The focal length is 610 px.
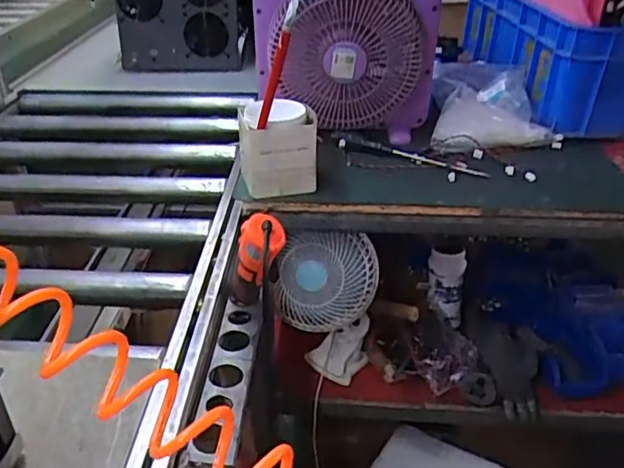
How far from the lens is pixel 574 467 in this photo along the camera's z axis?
1.16 meters

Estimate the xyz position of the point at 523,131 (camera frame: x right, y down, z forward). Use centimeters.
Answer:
(36.1, -17.6, 107.0)

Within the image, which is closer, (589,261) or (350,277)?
(350,277)

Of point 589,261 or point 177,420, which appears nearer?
point 177,420

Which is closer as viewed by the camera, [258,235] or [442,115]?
[258,235]

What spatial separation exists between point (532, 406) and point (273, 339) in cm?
46.2

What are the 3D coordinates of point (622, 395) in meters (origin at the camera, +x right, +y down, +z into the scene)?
(0.551, 0.287, 1.125)

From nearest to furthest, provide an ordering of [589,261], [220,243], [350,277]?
[220,243] < [350,277] < [589,261]

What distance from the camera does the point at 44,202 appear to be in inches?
41.53

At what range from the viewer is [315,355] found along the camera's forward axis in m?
1.16

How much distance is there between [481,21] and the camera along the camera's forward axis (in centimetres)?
122.5

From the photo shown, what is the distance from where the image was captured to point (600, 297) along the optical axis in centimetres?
124.2

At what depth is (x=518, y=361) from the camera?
114.9cm

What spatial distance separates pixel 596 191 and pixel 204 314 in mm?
603

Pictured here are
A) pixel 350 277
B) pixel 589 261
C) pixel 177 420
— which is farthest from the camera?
pixel 589 261

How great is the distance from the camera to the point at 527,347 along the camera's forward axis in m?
1.17

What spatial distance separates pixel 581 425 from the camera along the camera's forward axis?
109.7 cm

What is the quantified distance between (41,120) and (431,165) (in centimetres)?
84.8

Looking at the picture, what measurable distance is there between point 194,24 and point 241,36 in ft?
0.43

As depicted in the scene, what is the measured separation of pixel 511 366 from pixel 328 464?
16.29 inches

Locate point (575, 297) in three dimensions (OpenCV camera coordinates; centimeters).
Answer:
(51.5, 12.5, 123.6)

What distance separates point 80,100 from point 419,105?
746 mm

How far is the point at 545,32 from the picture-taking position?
3.442ft
